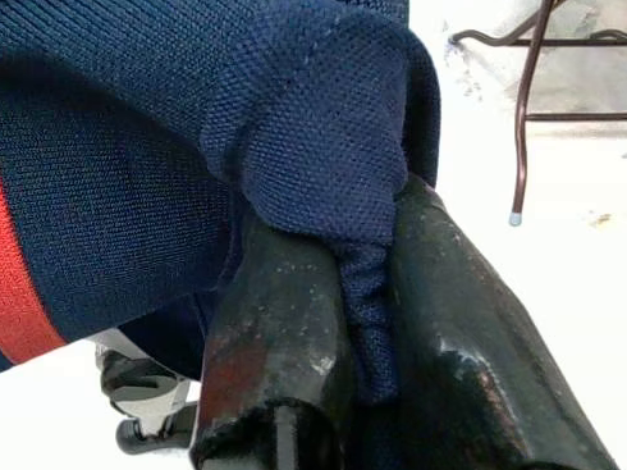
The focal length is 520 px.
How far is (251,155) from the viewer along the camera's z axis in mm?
65

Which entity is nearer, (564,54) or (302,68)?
(302,68)

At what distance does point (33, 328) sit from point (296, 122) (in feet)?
0.269

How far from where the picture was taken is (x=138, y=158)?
0.323ft

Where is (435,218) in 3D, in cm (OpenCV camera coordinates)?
(1.6, -0.2, 6.9)

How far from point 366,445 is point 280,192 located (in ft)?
0.108

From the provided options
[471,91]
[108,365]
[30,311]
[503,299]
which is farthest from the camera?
[471,91]

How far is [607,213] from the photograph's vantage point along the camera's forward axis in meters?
0.885

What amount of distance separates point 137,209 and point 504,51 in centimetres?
108.5

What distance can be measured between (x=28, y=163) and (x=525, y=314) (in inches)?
3.51

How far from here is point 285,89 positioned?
62 mm

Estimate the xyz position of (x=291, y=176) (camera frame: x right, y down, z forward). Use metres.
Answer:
(-0.003, -0.007, 0.064)

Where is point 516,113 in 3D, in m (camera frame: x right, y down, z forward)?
(0.329, -0.198, 0.855)

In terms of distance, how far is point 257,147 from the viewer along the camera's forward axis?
0.211 ft

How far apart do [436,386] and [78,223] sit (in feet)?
0.253

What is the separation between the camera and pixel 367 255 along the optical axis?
66 mm

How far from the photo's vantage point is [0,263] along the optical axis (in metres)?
0.100

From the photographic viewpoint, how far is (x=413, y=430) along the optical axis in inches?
2.46

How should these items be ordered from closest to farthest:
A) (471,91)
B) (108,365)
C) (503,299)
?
1. (503,299)
2. (108,365)
3. (471,91)

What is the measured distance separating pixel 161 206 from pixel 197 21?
0.150ft

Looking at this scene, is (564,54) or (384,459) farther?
(564,54)

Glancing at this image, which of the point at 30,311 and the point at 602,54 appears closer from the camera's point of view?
the point at 30,311

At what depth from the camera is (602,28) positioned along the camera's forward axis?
3.315 ft
